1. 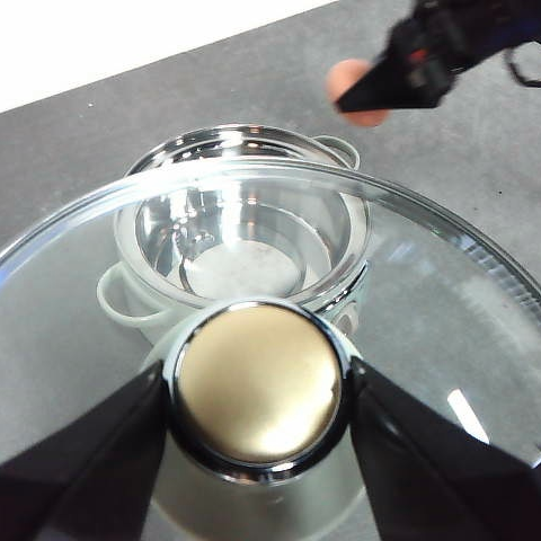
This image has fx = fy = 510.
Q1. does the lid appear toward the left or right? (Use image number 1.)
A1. right

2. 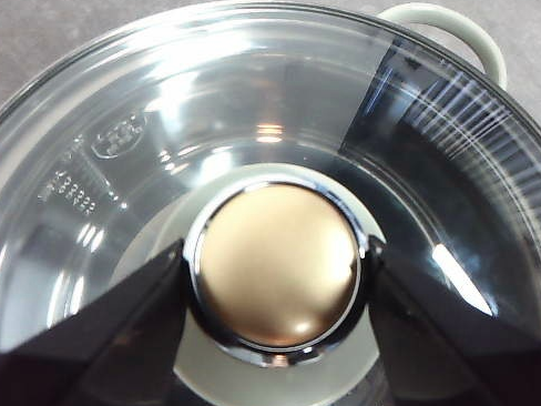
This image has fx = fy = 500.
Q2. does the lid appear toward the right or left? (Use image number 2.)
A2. right

